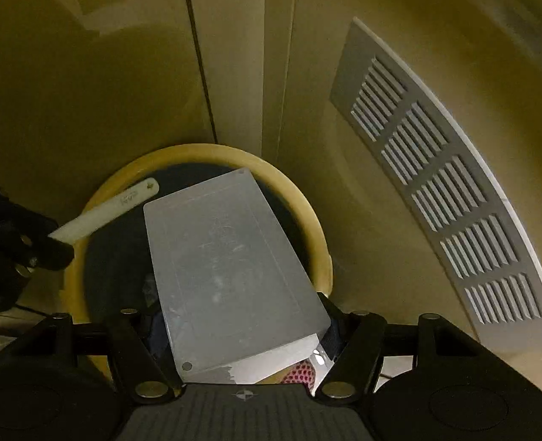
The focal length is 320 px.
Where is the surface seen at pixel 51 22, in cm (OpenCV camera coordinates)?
(-13.7, -12.7, 13.6)

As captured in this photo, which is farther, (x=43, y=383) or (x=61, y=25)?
(x=61, y=25)

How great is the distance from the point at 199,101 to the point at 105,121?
9.7 centimetres

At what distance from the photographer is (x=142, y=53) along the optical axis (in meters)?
0.208

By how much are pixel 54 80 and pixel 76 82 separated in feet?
0.061

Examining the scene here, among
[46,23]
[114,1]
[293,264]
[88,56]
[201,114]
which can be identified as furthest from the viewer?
[201,114]

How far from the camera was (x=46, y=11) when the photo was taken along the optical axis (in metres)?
0.127

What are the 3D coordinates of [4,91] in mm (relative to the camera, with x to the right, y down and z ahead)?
(-186, -93, 151)

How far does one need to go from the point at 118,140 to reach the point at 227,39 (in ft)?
0.463

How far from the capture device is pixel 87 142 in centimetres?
25.1

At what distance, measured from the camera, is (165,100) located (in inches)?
10.59

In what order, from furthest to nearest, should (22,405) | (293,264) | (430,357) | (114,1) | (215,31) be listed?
(215,31) → (114,1) → (293,264) → (430,357) → (22,405)

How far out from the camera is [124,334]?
76 millimetres

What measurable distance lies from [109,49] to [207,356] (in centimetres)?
21.7

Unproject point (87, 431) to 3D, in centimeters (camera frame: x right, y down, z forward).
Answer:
(-3.0, 3.5, 3.8)

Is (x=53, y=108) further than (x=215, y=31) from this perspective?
No

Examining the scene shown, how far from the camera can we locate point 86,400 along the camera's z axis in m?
0.045

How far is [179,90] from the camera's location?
0.269 meters

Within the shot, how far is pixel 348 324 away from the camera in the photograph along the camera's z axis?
96 millimetres

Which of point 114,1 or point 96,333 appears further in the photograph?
point 114,1

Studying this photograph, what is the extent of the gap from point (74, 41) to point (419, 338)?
0.812ft

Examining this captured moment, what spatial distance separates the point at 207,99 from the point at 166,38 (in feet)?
0.311

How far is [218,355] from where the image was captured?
0.283 feet
